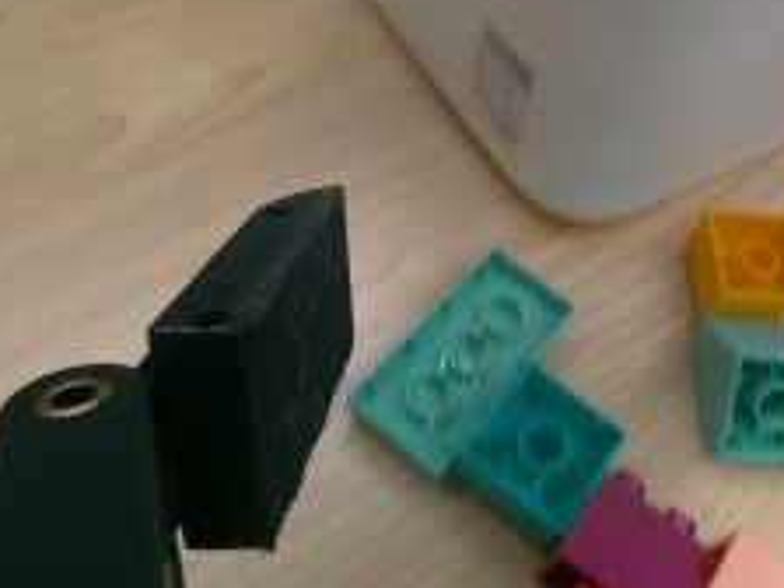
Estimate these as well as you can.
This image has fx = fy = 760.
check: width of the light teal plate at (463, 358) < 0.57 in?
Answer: nope
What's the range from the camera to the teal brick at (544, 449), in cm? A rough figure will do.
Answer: 20 cm
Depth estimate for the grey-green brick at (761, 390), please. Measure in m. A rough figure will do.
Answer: 0.21 m
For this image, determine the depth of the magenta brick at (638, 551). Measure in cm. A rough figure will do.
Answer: 17 cm
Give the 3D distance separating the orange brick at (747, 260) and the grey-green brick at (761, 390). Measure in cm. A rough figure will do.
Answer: 5 cm
